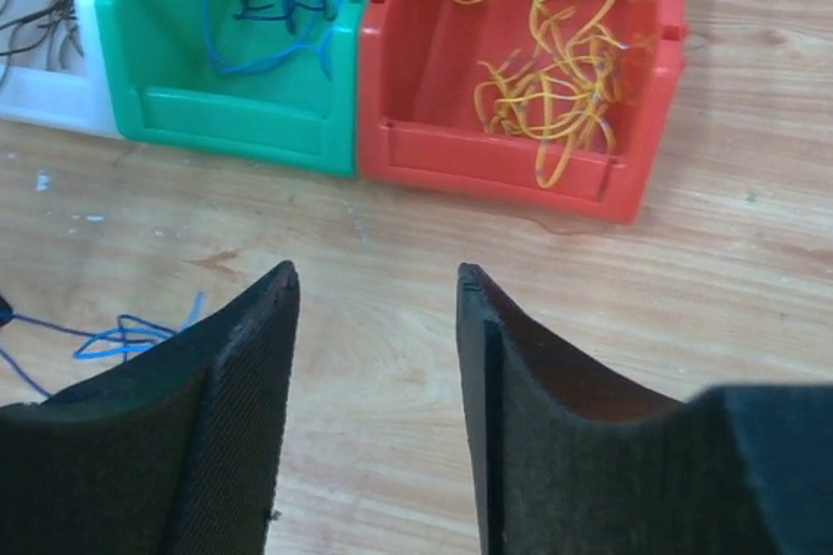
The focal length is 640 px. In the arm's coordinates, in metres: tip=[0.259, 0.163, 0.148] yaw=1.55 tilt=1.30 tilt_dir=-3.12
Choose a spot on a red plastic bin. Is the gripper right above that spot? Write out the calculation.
Red plastic bin: pixel (495, 164)
Where the gripper would land: (436, 375)
Gap right in the picture ≈ 0.030 m
Gap up in the picture ≈ 0.078 m
Picture right, in the arm's axes = (cos(yaw), sin(yaw)) = (cos(1.55), sin(1.55)) = (0.021, 1.000)
Picture up, in the arm's axes = (-sin(yaw), cos(yaw)) = (-1.000, 0.021)
Move = gap right × picture right + gap up × picture up = 0.030 × (0.021, 1.000) + 0.078 × (-1.000, 0.021) = (-0.077, 0.032) m
Target = tip + move = (0.259, 0.163) + (-0.077, 0.032) = (0.182, 0.195) m
Distance to move = √((-0.077)² + 0.032²) = 0.083 m
Lined up (within 0.02 m)? 0.083 ≥ 0.02, so no
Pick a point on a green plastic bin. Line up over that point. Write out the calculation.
Green plastic bin: pixel (228, 120)
Where the gripper would land: (436, 375)
Gap right in the picture ≈ -0.088 m
Gap up in the picture ≈ 0.108 m
Picture right, in the arm's axes = (cos(yaw), sin(yaw)) = (cos(1.55), sin(1.55)) = (0.021, 1.000)
Picture up, in the arm's axes = (-sin(yaw), cos(yaw)) = (-1.000, 0.021)
Move = gap right × picture right + gap up × picture up = -0.088 × (0.021, 1.000) + 0.108 × (-1.000, 0.021) = (-0.110, -0.086) m
Target = tip + move = (0.259, 0.163) + (-0.110, -0.086) = (0.149, 0.077) m
Distance to move = √((-0.110)² + (-0.086)²) = 0.140 m
Already lined up (within 0.02 m)? 0.140 ≥ 0.02, so no
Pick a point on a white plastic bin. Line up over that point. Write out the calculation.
White plastic bin: pixel (36, 101)
Where the gripper would land: (436, 375)
Gap right in the picture ≈ -0.191 m
Gap up in the picture ≈ 0.128 m
Picture right, in the arm's axes = (cos(yaw), sin(yaw)) = (cos(1.55), sin(1.55)) = (0.021, 1.000)
Picture up, in the arm's axes = (-sin(yaw), cos(yaw)) = (-1.000, 0.021)
Move = gap right × picture right + gap up × picture up = -0.191 × (0.021, 1.000) + 0.128 × (-1.000, 0.021) = (-0.132, -0.188) m
Target = tip + move = (0.259, 0.163) + (-0.132, -0.188) = (0.127, -0.025) m
Distance to move = √((-0.132)² + (-0.188)²) = 0.230 m
Already lined up (within 0.02 m)? 0.230 ≥ 0.02, so no
